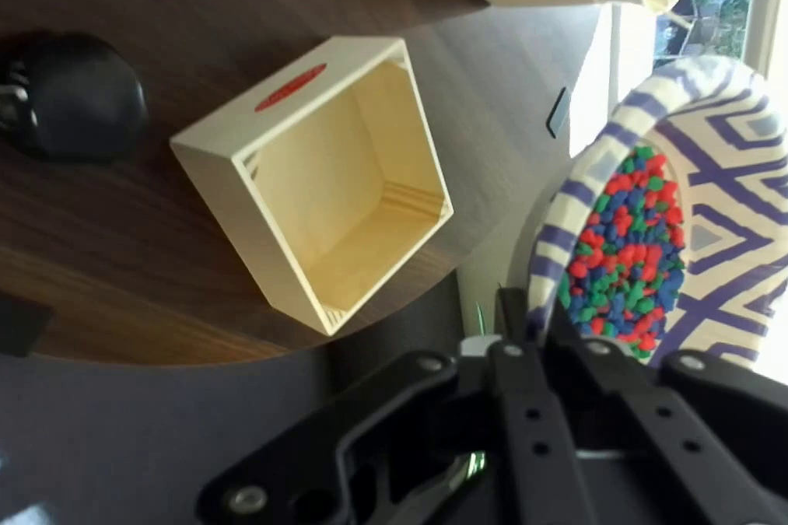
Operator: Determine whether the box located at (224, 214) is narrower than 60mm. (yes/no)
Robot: no
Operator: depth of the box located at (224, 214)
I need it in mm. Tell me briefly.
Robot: About 324mm from the camera.
